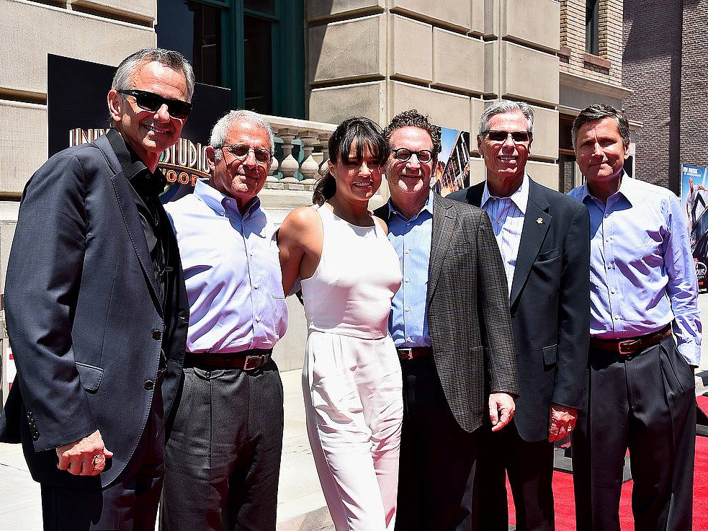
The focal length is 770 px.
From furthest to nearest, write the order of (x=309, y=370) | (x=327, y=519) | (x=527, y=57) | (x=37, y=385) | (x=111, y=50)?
(x=527, y=57)
(x=111, y=50)
(x=327, y=519)
(x=309, y=370)
(x=37, y=385)

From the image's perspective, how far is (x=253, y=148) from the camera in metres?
3.23

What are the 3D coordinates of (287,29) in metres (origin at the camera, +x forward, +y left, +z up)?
(10.83, 0.94, 3.32)

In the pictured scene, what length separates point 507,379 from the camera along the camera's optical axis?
352 centimetres

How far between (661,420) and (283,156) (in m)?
6.95

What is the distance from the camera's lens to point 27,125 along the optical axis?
680 centimetres

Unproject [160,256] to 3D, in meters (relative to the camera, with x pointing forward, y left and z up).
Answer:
(2.64, 0.66, 0.03)

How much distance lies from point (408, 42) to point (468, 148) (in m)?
1.85

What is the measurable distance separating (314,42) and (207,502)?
29.3ft

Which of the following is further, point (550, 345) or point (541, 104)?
point (541, 104)

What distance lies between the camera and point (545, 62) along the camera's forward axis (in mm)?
12600

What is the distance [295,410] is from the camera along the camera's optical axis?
7262mm

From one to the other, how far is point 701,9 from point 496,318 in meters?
33.8

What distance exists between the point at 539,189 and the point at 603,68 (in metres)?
16.2

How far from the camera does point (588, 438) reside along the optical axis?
12.6 feet

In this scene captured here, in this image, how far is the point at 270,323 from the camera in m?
3.21

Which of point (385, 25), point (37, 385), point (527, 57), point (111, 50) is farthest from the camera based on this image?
point (527, 57)

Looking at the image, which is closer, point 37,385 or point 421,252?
point 37,385

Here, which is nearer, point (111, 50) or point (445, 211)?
point (445, 211)

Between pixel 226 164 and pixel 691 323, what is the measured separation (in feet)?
8.21

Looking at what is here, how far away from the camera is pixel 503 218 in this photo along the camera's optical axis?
3828 millimetres

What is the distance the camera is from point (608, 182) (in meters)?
3.92

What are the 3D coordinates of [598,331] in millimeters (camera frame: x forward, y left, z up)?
(3806, -1210, -328)
